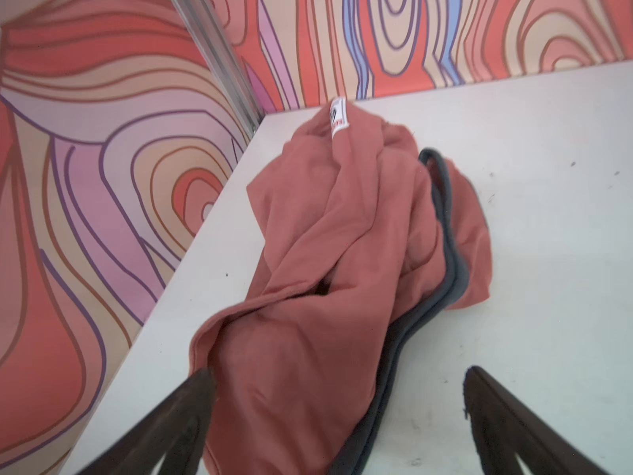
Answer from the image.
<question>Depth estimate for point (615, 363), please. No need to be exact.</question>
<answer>15 centimeters</answer>
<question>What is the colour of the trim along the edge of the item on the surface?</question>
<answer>The trim is dark grey.</answer>
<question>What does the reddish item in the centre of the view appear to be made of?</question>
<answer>Fabric</answer>
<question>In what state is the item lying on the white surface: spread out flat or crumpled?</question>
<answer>Crumpled</answer>
